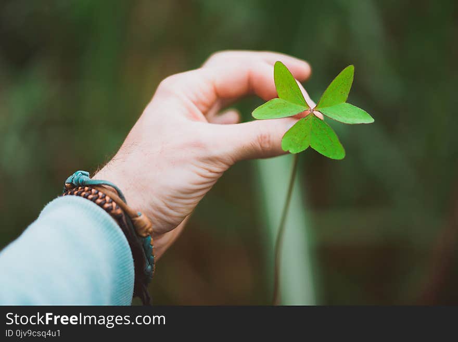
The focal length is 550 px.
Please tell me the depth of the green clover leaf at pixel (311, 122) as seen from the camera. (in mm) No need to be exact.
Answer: Roughly 350 millimetres.
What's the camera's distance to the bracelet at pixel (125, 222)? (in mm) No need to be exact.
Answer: Roughly 360 millimetres.
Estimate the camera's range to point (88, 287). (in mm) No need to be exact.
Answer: Roughly 336 millimetres.
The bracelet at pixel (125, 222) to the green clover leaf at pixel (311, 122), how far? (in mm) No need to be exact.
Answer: Roughly 138 millimetres.
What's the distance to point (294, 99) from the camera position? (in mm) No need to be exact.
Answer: Roughly 352 millimetres.
